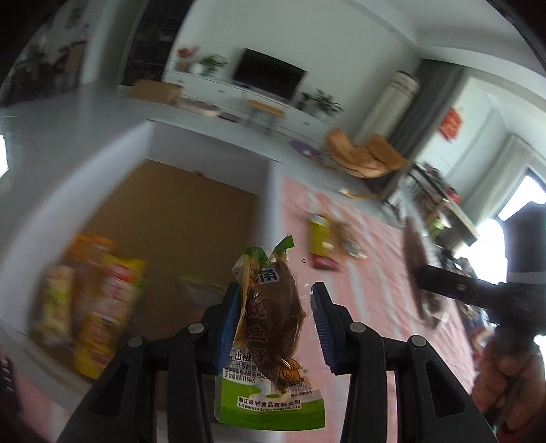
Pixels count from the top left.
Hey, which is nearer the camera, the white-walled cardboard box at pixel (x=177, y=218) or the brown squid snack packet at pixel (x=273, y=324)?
the brown squid snack packet
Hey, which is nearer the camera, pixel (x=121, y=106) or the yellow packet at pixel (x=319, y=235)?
the yellow packet at pixel (x=319, y=235)
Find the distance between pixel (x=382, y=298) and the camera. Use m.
about 0.44 m
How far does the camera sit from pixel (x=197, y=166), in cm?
about 44 cm
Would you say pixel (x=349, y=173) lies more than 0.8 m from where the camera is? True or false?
true
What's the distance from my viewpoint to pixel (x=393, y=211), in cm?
about 236 cm
